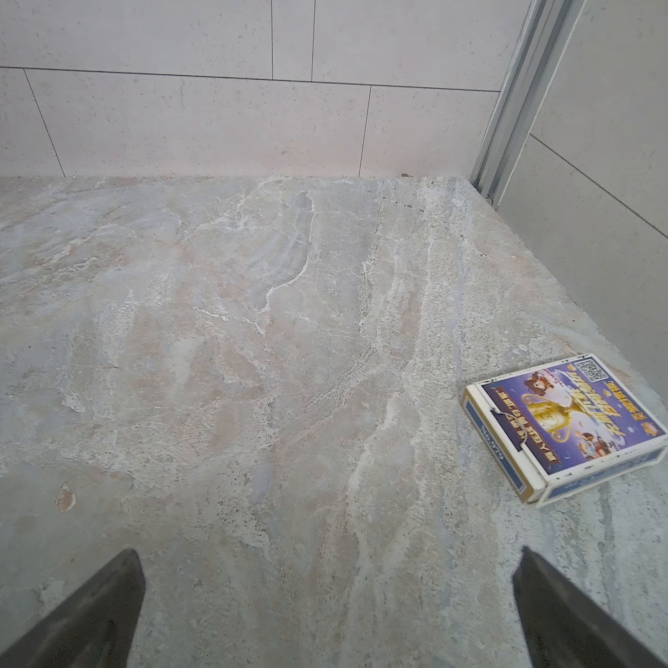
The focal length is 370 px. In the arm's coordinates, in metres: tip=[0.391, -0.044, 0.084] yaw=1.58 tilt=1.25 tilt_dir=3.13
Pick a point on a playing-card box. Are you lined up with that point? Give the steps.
Playing-card box: at (565, 429)
Going straight down, the gripper lands at: (315, 632)
Offset right in the picture ≈ 0.125 m
Offset up in the picture ≈ 0.080 m
Picture right, in the arm's axes = (cos(yaw), sin(yaw)) = (cos(1.58), sin(1.58)) = (-0.009, 1.000)
Picture up, in the arm's axes = (-sin(yaw), cos(yaw)) = (-1.000, -0.009)
Move = offset right * picture right + offset up * picture up = 0.125 * (-0.009, 1.000) + 0.080 * (-1.000, -0.009) = (-0.081, 0.124) m
Goal = tip + move = (0.391, -0.044) + (-0.081, 0.124) = (0.310, 0.080) m
Length of the move = sqrt((-0.081)^2 + 0.124^2) = 0.148 m
Lined up (within 0.02 m)? 0.148 >= 0.02, so no
